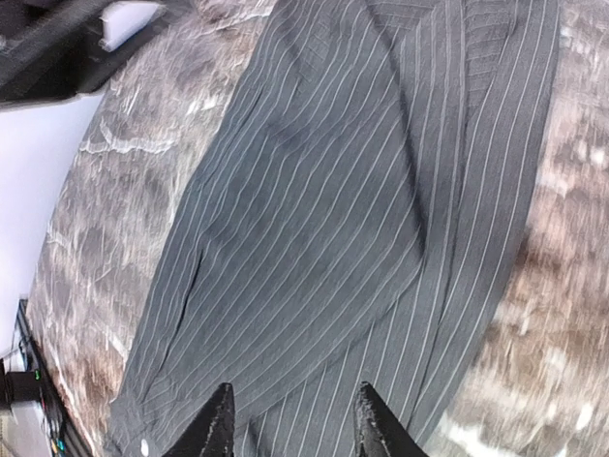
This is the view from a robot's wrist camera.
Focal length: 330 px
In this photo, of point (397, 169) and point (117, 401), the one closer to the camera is point (397, 169).
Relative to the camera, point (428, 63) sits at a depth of 210 mm.
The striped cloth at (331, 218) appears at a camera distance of 223 mm.
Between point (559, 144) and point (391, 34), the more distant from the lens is point (391, 34).
